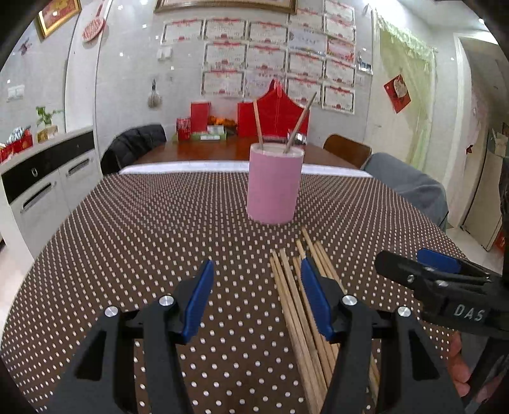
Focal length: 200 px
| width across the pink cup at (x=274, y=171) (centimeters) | 8 |
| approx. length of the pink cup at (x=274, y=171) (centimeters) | 13 |
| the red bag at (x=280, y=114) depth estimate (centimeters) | 101 |
